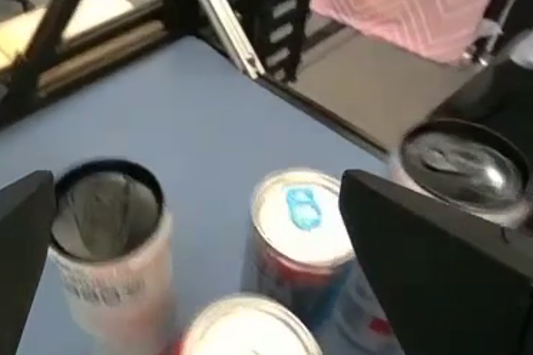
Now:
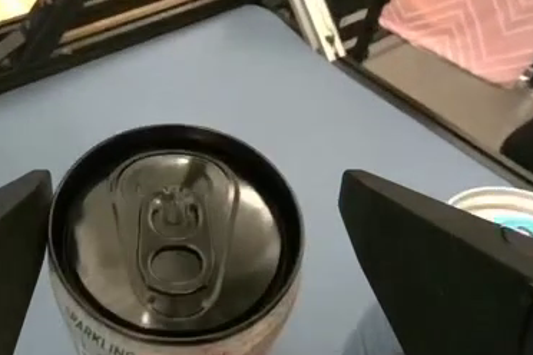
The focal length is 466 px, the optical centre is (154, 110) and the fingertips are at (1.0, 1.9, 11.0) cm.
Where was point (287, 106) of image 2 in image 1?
[218, 121]
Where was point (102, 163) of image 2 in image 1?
[66, 185]
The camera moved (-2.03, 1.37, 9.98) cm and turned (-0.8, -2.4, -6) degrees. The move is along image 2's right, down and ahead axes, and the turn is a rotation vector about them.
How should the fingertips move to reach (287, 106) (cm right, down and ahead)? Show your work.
Match in image 1: (218, 121)
Lens distortion: small
Without the rotation = (218, 121) rotated by (0.8, 2.4, 6) degrees = (237, 122)
Parallax in x = 237 - 287 = -50 px
Pixels from centre = 237 - 154 = 83 px
Depth = (focal length * move right - pixels from centre * move ahead) / parallax = (466 * (-2.03) - 83 * 9.98) / (-50) = (-945.98 - 828.34) / (-50) = -1774.32 / (-50) = 35.5 cm
Right of the camera = (x - centre x) * depth / focal length = (287 - 154) * 35.5 / 466 = 10.1 cm
Down from the camera = (y - centre y) * depth / focal length = (106 - 110) * 35.5 / 466 = -0.3 cm
Offset = (right, down, depth) - fingertips = (10.1, -0.3, 35.5) - (1.0, 1.9, 11.0) = (9.1, -2.2, 24.5) cm
If I closed now, would that point be between the fingertips? no
